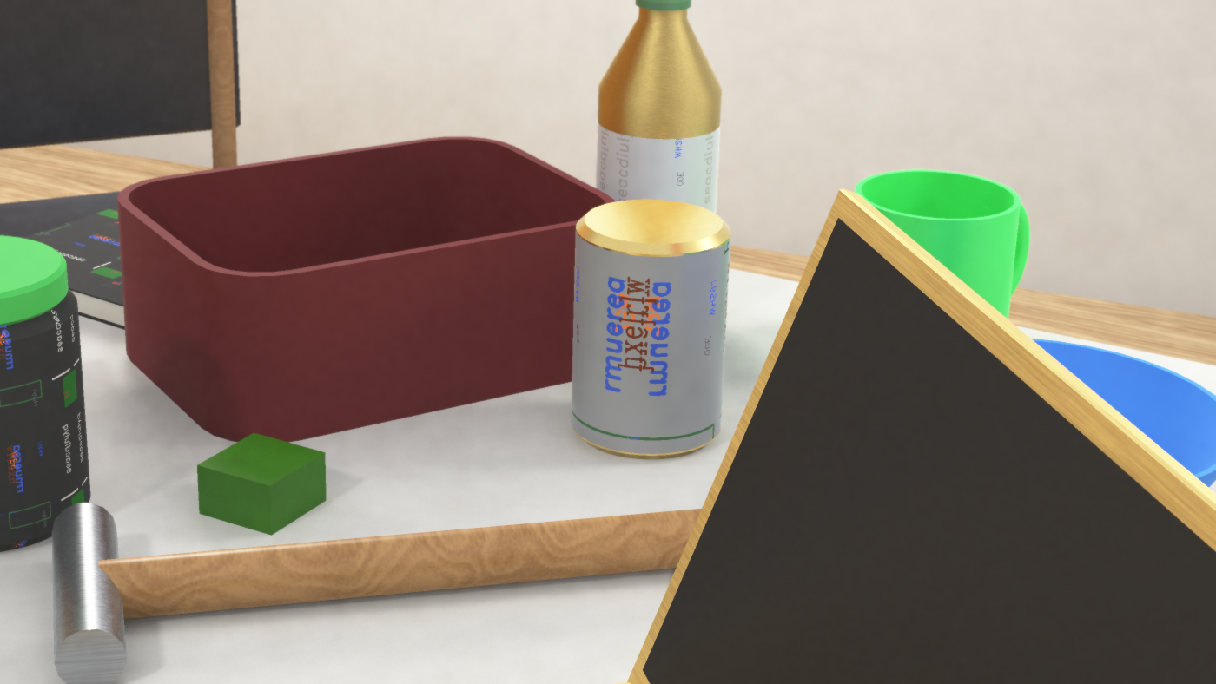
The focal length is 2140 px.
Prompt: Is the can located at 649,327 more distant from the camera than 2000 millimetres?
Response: No.

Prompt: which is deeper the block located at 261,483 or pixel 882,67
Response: Pixel 882,67.

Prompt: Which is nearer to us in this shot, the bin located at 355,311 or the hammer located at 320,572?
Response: The hammer.

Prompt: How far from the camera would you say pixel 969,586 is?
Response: Around 618 millimetres.

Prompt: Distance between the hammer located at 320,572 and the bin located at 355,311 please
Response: Around 190 millimetres.

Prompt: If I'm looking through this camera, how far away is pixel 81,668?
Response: Around 815 millimetres.

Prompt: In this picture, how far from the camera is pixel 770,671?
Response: Around 713 millimetres.

